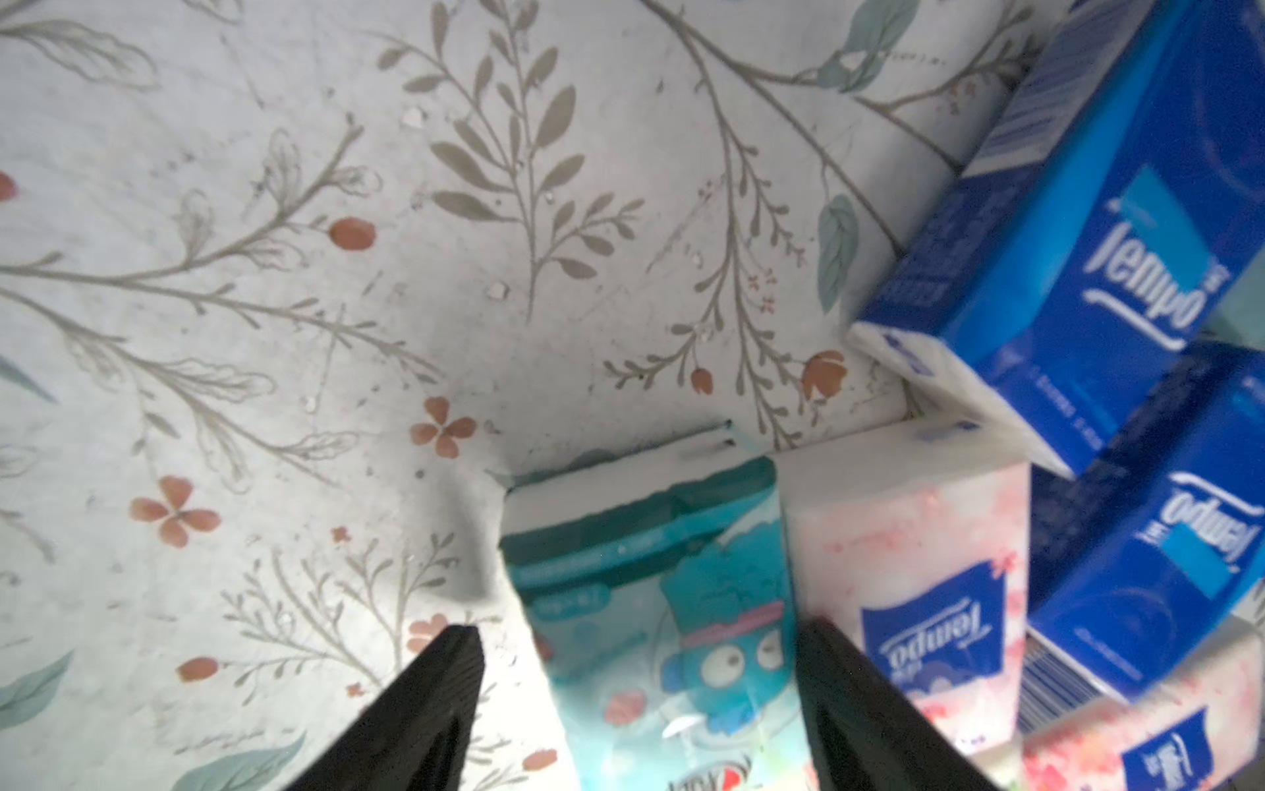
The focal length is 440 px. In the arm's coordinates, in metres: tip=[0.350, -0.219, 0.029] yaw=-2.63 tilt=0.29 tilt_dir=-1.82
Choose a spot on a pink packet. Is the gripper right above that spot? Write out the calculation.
Pink packet: at (903, 548)
Going straight down, the gripper lands at: (630, 645)
Gap right in the picture ≈ 0.051 m
Gap up in the picture ≈ 0.024 m
Picture right, in the arm's axes = (cos(yaw), sin(yaw)) = (cos(-2.63), sin(-2.63)) = (-0.872, -0.490)
Picture up, in the arm's axes = (-sin(yaw), cos(yaw)) = (0.490, -0.872)
Move = gap right · picture right + gap up · picture up = 0.051 · (-0.872, -0.490) + 0.024 · (0.490, -0.872) = (-0.033, -0.046) m
Target = tip + move = (0.350, -0.219) + (-0.033, -0.046) = (0.317, -0.265) m
Length of the move = √((-0.033)² + (-0.046)²) = 0.057 m
Lined up (within 0.02 m)? 0.057 ≥ 0.02, so no
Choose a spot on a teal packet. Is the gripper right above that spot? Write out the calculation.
Teal packet: at (651, 569)
Going straight down, the gripper lands at: (630, 645)
Gap right in the picture ≈ 0.001 m
Gap up in the picture ≈ 0.025 m
Picture right, in the arm's axes = (cos(yaw), sin(yaw)) = (cos(-2.63), sin(-2.63)) = (-0.872, -0.490)
Picture up, in the arm's axes = (-sin(yaw), cos(yaw)) = (0.490, -0.872)
Move = gap right · picture right + gap up · picture up = 0.001 · (-0.872, -0.490) + 0.025 · (0.490, -0.872) = (0.011, -0.022) m
Target = tip + move = (0.350, -0.219) + (0.011, -0.022) = (0.361, -0.241) m
Length of the move = √(0.011² + (-0.022)²) = 0.025 m
Lined up (within 0.02 m)? 0.025 ≥ 0.02, so no
